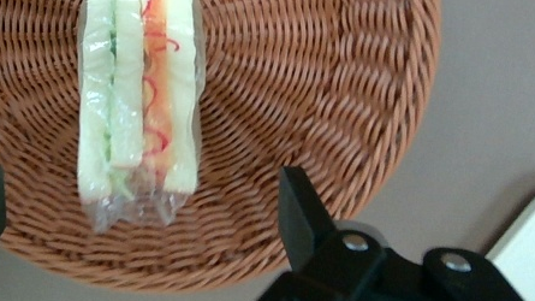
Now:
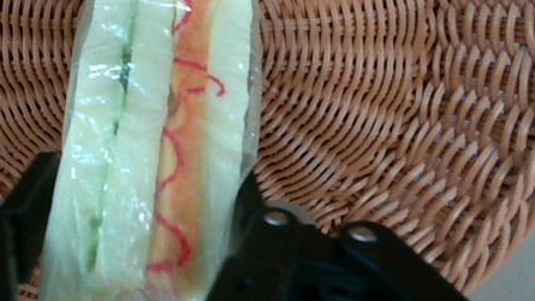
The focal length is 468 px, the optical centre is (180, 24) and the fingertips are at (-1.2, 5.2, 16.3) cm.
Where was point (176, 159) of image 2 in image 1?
[153, 91]
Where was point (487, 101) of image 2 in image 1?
[378, 40]
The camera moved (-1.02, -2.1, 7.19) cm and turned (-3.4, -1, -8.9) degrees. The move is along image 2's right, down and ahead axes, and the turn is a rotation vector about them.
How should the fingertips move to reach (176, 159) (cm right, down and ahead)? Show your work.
In image 1: (153, 91)
Lens distortion: small
Corrected for the turn = (153, 91) rotated by (3.4, 1, 8.9) degrees = (153, 59)
Parallax in y = 59 - 159 = -100 px
Pixels from centre = 59 - 24 = 35 px
Depth = (focal length * move down - pixels from centre * move ahead) / parallax = (468 * (-2.1) - 35 * 7.19) / (-100) = (-982.8 - 251.65) / (-100) = -1234.45 / (-100) = 12.3 cm
Right of the camera = (x - centre x) * depth / focal length = (176 - 180) * 12.3 / 468 = -0.1 cm
Down from the camera = (y - centre y) * depth / focal length = (159 - 24) * 12.3 / 468 = 3.5 cm
Offset = (right, down, depth) - fingertips = (-0.1, 3.5, 12.3) - (-1.2, 5.2, 16.3) = (1.1, -1.7, -4.0) cm
Between the fingers? no
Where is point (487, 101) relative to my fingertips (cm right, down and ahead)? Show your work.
In image 1: (378, 40)
Lens distortion: small
Corrected for the turn = (378, 40) rotated by (3.4, 1, 8.9) degrees = (384, 44)
Parallax in x = 384 - 487 = -103 px
Pixels from centre = 384 - 180 = 204 px
Depth = (focal length * move right - pixels from centre * move ahead) / parallax = (468 * (-1.02) - 204 * 7.19) / (-103) = (-477.36 - 1466.76) / (-103) = -1944.12 / (-103) = 18.9 cm
Right of the camera = (x - centre x) * depth / focal length = (487 - 180) * 18.9 / 468 = 12.4 cm
Down from the camera = (y - centre y) * depth / focal length = (101 - 24) * 18.9 / 468 = 3.1 cm
Offset = (right, down, depth) - fingertips = (12.4, 3.1, 18.9) - (-1.2, 5.2, 16.3) = (13.6, -2.1, 2.6) cm
Between the fingers? no
